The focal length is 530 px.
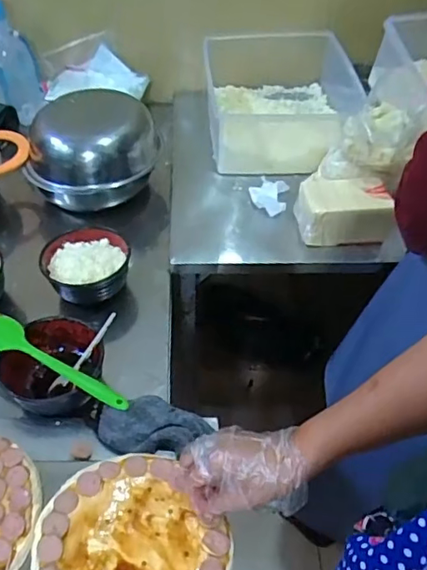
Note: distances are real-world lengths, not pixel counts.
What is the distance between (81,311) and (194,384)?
0.71m

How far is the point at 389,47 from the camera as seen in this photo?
1139 mm

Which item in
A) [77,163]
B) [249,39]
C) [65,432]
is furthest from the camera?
[249,39]

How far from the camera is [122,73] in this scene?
1289mm

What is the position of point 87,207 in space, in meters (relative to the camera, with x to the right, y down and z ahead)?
(-0.240, -0.145, 1.010)

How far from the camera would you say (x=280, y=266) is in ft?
3.02

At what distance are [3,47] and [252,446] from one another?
1070mm

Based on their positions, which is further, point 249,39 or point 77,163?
point 249,39

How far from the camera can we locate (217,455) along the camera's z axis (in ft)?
1.65

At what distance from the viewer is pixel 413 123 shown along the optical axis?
910 millimetres

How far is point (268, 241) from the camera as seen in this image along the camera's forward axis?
0.96 m

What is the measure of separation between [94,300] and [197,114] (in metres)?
0.67

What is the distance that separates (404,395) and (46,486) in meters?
0.41

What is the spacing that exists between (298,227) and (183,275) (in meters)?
0.22

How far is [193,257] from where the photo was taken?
0.91 m

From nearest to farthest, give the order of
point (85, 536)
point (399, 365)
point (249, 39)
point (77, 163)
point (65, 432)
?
point (399, 365) < point (85, 536) < point (65, 432) < point (77, 163) < point (249, 39)

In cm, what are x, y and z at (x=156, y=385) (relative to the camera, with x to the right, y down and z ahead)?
(-8.6, 15.1, 78.5)

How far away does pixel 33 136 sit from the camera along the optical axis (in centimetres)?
99.2

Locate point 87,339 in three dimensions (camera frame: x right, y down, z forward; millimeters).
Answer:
(-178, 77, 740)

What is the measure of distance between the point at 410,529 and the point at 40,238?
99.6 cm

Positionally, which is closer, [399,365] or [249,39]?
[399,365]

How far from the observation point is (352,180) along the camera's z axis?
0.96 metres

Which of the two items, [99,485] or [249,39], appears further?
[249,39]
